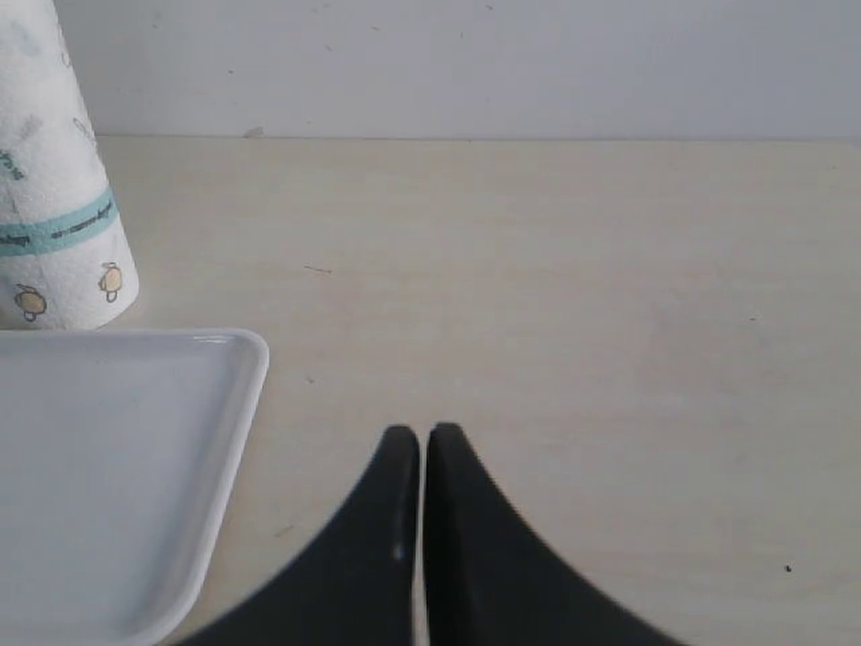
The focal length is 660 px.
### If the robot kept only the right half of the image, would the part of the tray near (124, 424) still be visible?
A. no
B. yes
A.

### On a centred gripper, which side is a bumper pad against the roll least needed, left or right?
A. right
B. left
A.

